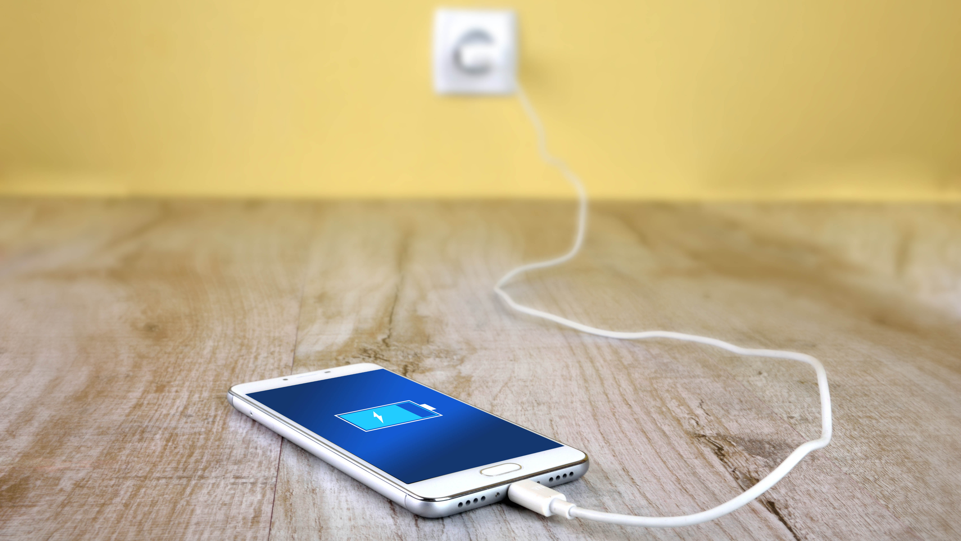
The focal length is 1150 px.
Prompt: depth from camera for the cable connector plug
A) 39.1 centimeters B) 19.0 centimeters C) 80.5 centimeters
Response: A)

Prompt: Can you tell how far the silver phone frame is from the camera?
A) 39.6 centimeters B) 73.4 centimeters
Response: A)

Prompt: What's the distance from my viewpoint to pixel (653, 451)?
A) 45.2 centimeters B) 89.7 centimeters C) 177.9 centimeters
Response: A)

